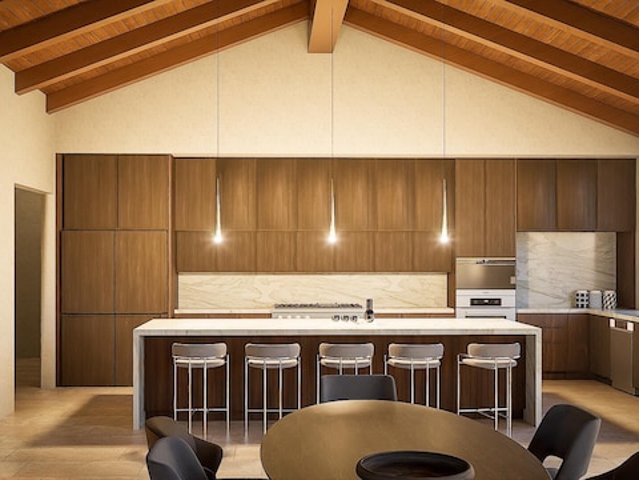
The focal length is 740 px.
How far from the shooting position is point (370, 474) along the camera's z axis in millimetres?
2466

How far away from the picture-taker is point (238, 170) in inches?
346

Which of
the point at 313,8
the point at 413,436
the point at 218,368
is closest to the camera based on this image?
the point at 413,436

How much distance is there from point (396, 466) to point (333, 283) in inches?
260

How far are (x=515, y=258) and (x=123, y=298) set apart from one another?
461 cm

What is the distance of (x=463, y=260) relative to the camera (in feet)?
29.0

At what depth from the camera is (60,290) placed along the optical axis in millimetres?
8307

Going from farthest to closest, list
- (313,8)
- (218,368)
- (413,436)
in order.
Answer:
(313,8)
(218,368)
(413,436)

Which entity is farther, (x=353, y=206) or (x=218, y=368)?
(x=353, y=206)

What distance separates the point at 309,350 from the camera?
6.56 m

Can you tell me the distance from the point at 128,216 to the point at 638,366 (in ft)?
18.8

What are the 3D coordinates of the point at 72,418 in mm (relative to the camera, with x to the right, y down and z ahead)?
(-2264, 1630, 6719)

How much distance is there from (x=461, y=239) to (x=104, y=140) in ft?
14.1

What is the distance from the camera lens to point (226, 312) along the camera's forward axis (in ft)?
28.5

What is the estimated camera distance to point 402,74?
28.1ft

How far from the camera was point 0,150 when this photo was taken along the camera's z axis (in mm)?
6578

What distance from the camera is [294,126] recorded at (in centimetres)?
845

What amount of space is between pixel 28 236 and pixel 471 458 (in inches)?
373

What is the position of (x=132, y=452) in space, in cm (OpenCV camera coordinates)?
(-140, 159, 550)

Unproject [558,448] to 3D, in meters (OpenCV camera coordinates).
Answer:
(1.18, 1.03, 3.70)

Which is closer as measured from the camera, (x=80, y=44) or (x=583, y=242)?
(x=80, y=44)

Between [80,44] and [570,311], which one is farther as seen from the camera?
[570,311]

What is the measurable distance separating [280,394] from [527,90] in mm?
4544
